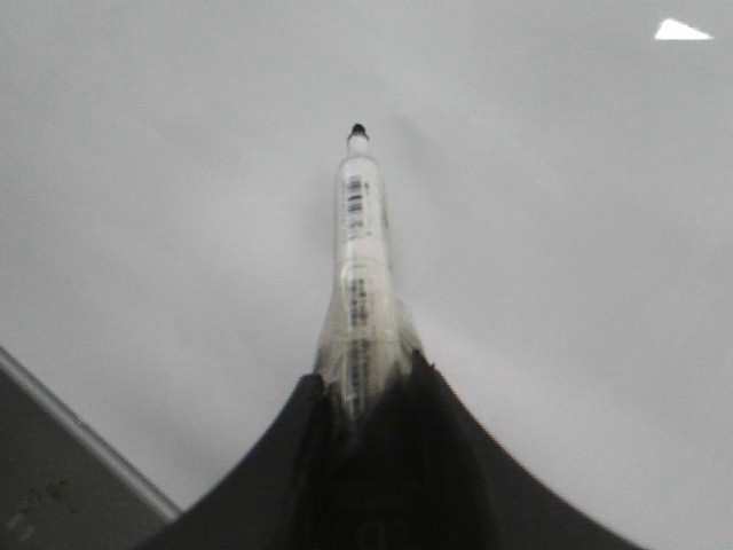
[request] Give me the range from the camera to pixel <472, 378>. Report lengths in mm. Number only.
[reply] 242
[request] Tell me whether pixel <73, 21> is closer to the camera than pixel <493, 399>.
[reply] nope
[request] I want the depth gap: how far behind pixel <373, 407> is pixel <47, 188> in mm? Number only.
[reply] 247
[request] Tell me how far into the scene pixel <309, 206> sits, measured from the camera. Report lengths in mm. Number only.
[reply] 259
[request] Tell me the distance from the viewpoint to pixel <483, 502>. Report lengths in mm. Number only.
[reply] 69
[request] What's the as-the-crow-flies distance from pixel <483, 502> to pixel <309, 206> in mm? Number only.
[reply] 202
